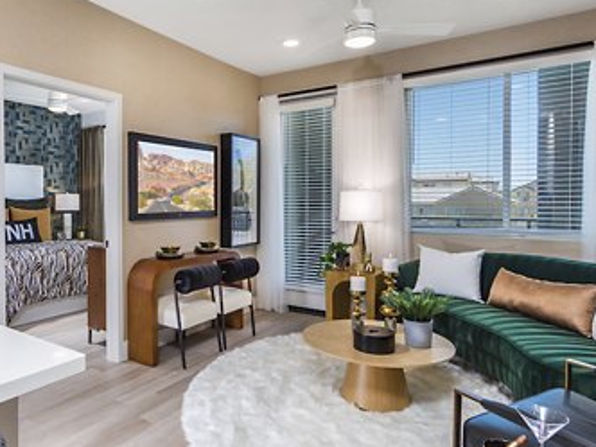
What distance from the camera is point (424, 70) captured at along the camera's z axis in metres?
4.74

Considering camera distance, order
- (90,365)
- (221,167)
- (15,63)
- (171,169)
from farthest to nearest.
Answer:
1. (221,167)
2. (171,169)
3. (90,365)
4. (15,63)

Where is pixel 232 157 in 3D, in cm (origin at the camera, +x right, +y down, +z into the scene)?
(-75, -72, 493)

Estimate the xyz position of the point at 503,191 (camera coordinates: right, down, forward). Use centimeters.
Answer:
(179, -29, 455)

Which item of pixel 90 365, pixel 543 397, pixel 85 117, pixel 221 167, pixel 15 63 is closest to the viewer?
pixel 543 397

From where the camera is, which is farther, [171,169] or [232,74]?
[232,74]

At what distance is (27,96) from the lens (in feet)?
20.1

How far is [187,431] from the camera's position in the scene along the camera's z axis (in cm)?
253

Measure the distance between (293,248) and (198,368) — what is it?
236 cm

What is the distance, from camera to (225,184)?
494cm

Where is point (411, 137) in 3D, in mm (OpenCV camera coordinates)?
(1076, -855, 4872)

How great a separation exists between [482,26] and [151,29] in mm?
2888

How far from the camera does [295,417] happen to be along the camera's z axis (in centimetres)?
275

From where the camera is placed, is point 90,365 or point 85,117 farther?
point 85,117

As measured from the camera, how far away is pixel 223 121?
4.99m

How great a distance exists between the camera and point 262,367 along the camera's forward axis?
11.7ft

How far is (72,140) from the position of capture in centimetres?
731

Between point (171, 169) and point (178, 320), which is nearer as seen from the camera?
point (178, 320)

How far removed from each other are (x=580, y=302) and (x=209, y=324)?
10.3 ft

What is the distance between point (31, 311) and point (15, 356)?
4155 millimetres

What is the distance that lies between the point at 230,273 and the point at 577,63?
11.1ft

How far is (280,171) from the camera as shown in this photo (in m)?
5.41

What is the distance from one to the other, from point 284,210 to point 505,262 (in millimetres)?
2371
